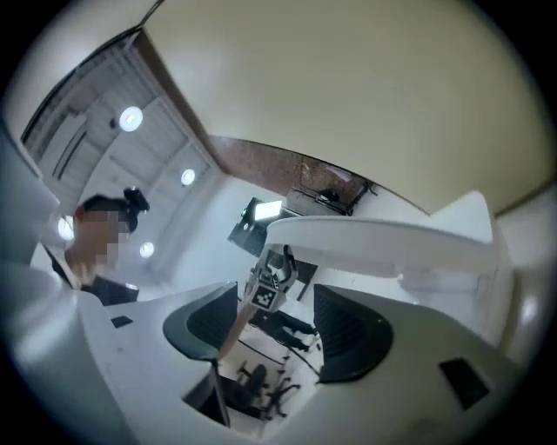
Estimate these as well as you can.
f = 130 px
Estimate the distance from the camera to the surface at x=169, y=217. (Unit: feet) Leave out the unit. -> 15
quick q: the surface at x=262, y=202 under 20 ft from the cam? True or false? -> true
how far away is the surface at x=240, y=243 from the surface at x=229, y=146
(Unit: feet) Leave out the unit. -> 10
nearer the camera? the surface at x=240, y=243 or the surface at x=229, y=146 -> surface at x=229, y=146
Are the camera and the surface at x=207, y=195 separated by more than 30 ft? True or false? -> false
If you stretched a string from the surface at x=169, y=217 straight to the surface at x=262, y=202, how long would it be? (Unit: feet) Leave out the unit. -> 13
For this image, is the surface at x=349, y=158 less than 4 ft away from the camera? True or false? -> true
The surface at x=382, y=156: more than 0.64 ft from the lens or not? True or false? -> true
